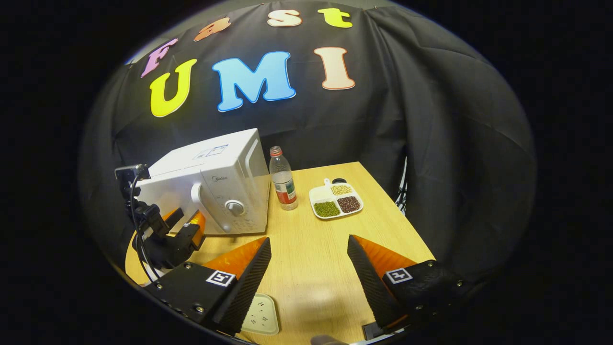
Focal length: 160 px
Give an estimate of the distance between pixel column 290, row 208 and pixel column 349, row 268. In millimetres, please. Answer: 269
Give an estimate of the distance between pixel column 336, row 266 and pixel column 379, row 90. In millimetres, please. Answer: 779
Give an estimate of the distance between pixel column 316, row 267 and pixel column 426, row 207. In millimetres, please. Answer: 664
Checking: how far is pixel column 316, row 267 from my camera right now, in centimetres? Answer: 28.8
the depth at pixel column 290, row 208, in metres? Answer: 0.467
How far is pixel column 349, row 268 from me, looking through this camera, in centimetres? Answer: 27.1
